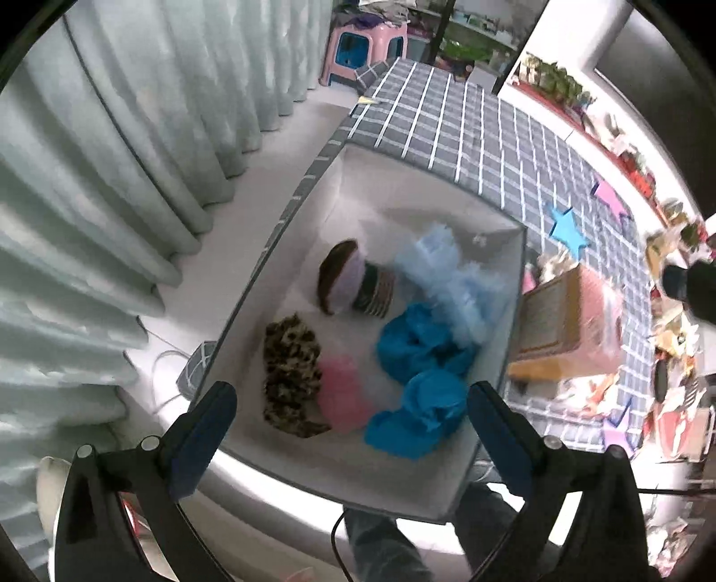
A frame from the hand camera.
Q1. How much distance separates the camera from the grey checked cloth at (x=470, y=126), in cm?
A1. Roughly 39.3cm.

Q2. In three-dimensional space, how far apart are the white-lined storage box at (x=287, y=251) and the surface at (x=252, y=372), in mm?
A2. Roughly 120mm.

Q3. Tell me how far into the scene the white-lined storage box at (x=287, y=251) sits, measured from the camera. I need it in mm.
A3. Roughly 220mm.

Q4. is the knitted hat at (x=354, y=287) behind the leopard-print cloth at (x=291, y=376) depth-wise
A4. Yes.

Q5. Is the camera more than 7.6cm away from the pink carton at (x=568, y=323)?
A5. Yes.

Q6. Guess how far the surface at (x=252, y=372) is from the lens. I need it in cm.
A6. Roughly 24.7cm.

